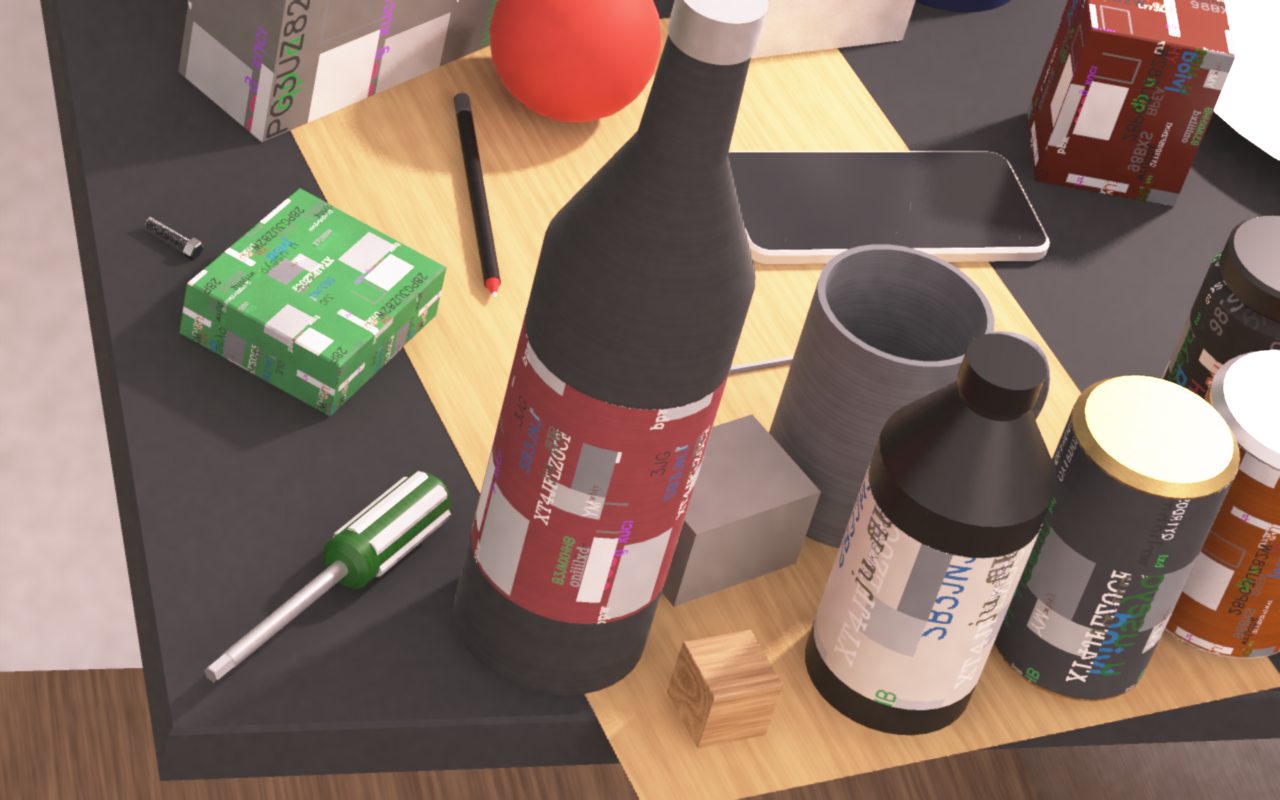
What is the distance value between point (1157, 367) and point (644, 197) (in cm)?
42.9

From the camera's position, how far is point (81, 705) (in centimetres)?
232.3

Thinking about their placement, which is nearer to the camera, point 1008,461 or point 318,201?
point 1008,461

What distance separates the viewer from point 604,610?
120.3 centimetres

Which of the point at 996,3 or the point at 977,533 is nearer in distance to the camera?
the point at 977,533

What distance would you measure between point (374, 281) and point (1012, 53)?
1.375 feet

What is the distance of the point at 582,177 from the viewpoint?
4.811ft

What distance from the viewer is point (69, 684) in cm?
233.5

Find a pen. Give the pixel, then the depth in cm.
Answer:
(477,193), 143.1 cm

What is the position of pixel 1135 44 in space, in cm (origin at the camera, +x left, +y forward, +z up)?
(-22.6, 148.2, 16.2)

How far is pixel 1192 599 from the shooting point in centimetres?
130.5

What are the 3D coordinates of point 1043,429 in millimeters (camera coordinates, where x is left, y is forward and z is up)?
(-174, 1405, -13)

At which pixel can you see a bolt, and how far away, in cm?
(175,238), 137.0 cm

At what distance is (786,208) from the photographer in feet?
4.814

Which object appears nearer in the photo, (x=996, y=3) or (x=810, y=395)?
(x=810, y=395)

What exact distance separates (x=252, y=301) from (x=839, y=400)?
242 mm

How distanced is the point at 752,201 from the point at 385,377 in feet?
0.705

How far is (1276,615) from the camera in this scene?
1.304 meters

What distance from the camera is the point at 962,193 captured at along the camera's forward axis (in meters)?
1.503
